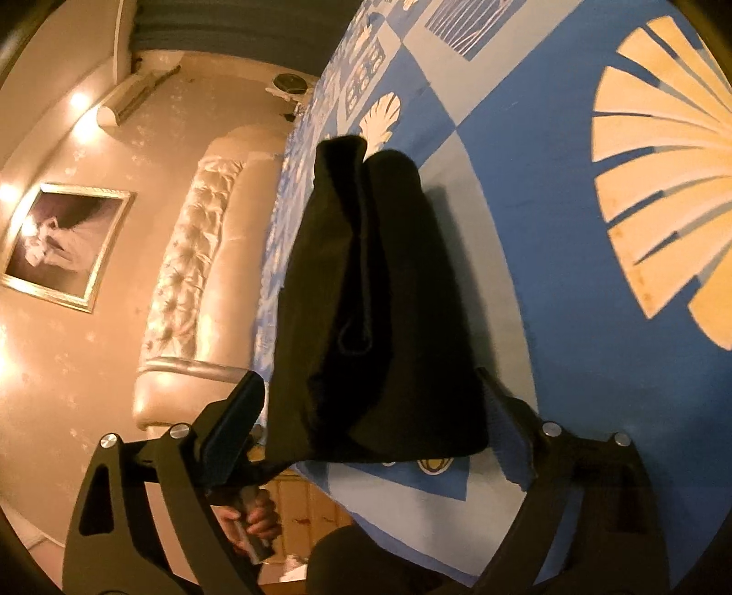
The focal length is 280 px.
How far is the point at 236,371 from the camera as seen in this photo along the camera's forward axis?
101.9 cm

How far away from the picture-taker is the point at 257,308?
117.0cm

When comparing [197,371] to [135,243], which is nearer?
[197,371]

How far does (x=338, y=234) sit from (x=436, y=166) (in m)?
0.086

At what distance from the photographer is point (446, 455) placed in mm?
95

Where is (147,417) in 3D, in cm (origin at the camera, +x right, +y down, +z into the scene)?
(-94.6, 52.6, 85.5)

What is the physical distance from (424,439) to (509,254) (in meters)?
0.083

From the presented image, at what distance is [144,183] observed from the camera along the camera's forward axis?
1402 mm

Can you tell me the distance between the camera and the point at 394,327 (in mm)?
112

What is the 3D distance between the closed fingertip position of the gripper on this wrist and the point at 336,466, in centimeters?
16.2

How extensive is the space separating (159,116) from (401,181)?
2.822m

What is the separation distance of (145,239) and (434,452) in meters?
1.898

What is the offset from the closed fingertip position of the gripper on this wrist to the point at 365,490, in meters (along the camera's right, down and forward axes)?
(-0.002, 0.114, 0.050)

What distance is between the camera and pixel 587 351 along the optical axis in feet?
0.230

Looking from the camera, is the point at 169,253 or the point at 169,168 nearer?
the point at 169,253

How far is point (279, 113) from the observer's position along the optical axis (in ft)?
6.647

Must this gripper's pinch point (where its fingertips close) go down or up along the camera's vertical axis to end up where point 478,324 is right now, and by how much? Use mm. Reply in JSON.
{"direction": "up", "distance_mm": 23}

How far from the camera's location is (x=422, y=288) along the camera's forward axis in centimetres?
11.7

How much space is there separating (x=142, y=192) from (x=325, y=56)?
2066 millimetres

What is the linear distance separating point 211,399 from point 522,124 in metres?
1.197

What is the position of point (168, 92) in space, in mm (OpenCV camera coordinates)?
(-1988, -2035, 1715)

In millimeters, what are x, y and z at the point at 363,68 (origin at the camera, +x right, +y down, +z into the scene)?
(-7, -428, 404)

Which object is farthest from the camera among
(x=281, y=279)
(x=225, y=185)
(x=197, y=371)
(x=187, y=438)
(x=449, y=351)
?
(x=225, y=185)

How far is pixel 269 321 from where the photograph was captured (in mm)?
823

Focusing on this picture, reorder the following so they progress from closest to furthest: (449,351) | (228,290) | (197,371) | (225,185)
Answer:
(449,351)
(197,371)
(228,290)
(225,185)

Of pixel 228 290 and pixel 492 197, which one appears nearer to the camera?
pixel 492 197

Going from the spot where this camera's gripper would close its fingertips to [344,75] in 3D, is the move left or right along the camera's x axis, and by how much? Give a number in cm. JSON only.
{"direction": "left", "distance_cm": 5.6}
